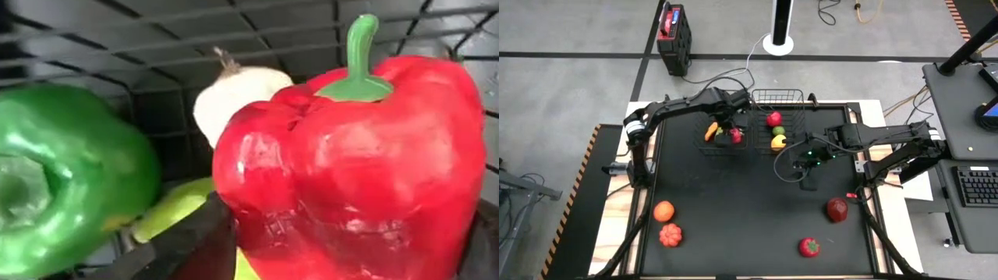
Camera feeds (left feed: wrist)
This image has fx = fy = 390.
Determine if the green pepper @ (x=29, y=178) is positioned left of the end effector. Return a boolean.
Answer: True
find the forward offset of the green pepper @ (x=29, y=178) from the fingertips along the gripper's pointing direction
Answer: 32 mm in the pointing direction.
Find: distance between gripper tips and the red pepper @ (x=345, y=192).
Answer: About 31 mm straight-line.
